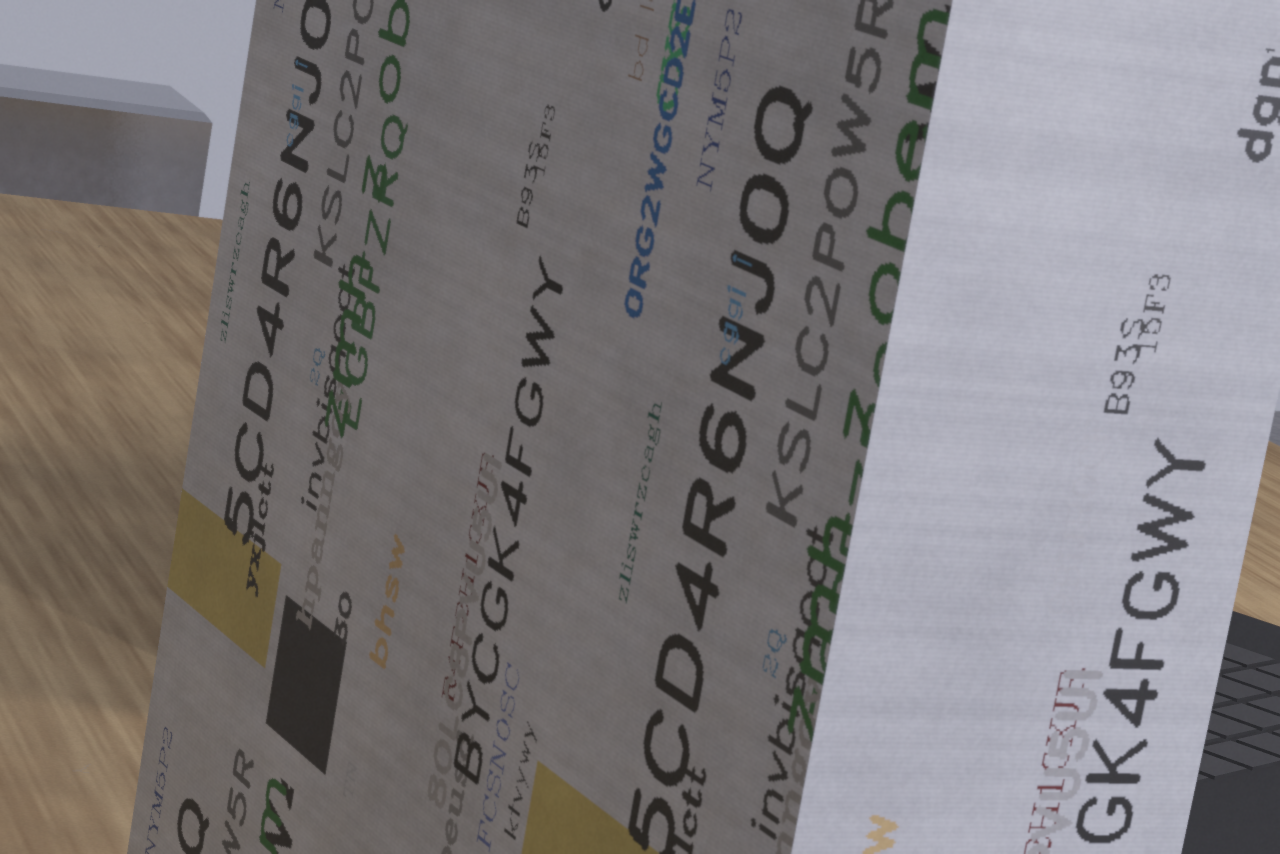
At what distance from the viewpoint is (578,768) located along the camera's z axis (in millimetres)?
466

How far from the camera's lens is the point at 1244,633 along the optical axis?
42.37 inches

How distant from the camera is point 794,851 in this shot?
42.0cm

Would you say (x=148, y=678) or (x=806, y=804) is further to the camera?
(x=148, y=678)

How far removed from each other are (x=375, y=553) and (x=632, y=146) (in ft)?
0.29

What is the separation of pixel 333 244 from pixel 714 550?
0.12m

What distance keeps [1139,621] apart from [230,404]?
0.19 meters

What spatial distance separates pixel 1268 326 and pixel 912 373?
0.05 metres

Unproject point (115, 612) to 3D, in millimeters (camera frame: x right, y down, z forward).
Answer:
(-134, 48, 933)

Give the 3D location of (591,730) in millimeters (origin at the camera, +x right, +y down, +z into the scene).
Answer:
(-6, 39, 464)

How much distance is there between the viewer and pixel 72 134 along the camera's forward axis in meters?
1.75

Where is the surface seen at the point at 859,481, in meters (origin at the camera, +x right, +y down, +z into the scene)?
(0.025, 0.006, 0.412)

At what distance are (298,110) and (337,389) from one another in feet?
0.15

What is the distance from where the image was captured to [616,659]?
45.9cm

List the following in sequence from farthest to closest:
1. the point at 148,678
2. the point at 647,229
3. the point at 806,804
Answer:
the point at 148,678
the point at 647,229
the point at 806,804

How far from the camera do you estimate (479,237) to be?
50.0 centimetres

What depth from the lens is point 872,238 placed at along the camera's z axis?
41.2 centimetres

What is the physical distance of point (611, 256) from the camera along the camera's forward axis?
0.47 metres

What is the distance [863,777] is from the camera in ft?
1.39

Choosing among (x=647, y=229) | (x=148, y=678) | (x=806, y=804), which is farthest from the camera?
(x=148, y=678)

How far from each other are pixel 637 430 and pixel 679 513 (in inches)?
0.61

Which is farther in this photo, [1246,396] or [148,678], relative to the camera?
[148,678]

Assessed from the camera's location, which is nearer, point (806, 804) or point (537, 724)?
point (806, 804)
